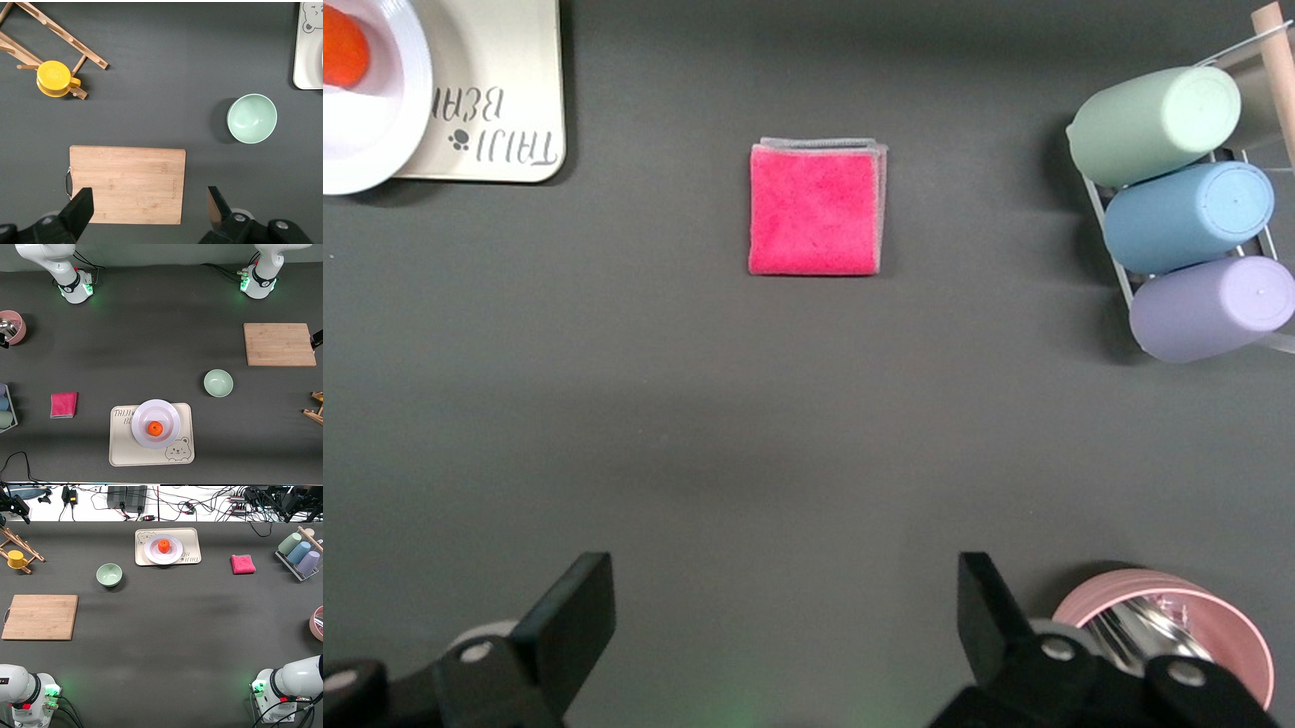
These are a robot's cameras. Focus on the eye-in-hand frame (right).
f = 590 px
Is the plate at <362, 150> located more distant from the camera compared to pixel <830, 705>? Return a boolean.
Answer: False
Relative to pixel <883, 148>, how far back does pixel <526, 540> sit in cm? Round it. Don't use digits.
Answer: Eleven centimetres
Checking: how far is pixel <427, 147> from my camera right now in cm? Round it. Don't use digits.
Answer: Fifty-six centimetres
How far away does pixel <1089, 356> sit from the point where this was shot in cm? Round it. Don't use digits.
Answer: Fifty-six centimetres
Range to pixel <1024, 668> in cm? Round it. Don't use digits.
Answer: Ten centimetres
